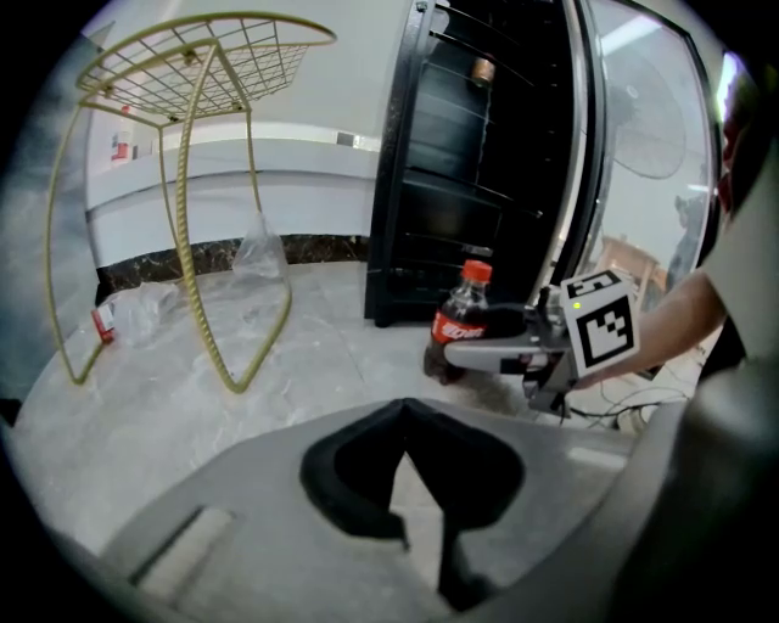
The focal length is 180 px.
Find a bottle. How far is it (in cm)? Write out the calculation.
Location: (460, 316)
Edges: (437, 310), (483, 333)
Size in the image = √((483 − 437)² + (333 − 310)²) = 51 px
True size ≈ 5.6 cm
Distance from the camera = focal length × true size ÷ size in the image = 180 × 5.6 ÷ 51 = 19.8 cm
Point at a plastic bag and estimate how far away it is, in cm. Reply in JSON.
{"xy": [261, 252], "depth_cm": 39.9}
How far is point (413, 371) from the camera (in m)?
0.248
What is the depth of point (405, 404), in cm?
9.7
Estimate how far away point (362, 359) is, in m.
0.255
